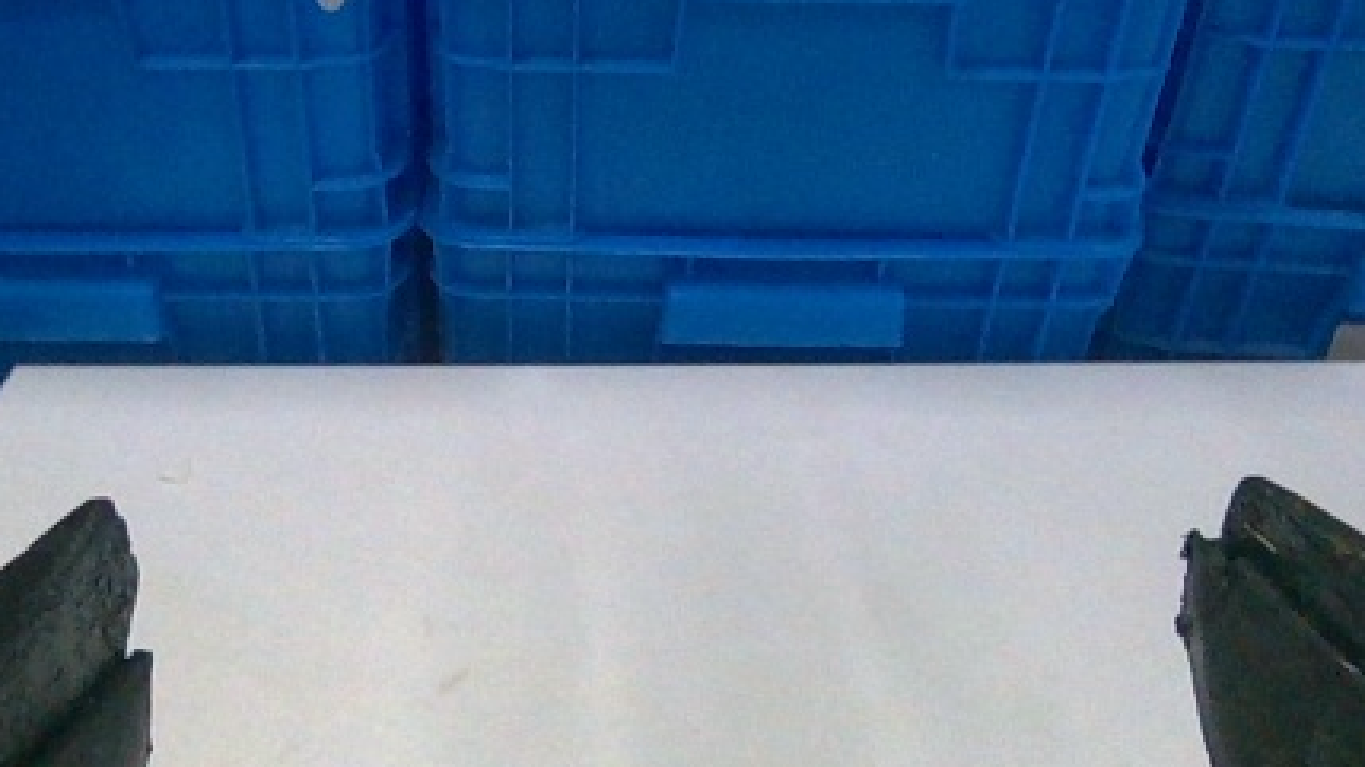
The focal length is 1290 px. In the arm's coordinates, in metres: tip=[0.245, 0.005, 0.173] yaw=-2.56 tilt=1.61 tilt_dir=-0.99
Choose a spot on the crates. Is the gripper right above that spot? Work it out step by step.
Crates: pixel (822, 39)
Spot straight below the gripper: below the picture
Offset right in the picture ≈ 0.094 m
Offset up in the picture ≈ 0.407 m
Picture right, in the arm's axes = (cos(yaw), sin(yaw)) = (cos(-2.56), sin(-2.56)) = (-0.836, -0.549)
Picture up, in the arm's axes = (-sin(yaw), cos(yaw)) = (0.549, -0.836)
Move = offset right × picture right + offset up × picture up = 0.094 × (-0.836, -0.549) + 0.407 × (0.549, -0.836) = (0.145, -0.392) m
Goal = tip + move = (0.245, 0.005) + (0.145, -0.392) = (0.390, -0.387) m
Length of the move = √(0.145² + (-0.392)²) = 0.418 m
Lined up (within 0.02 m)? 0.418 ≥ 0.02, so no
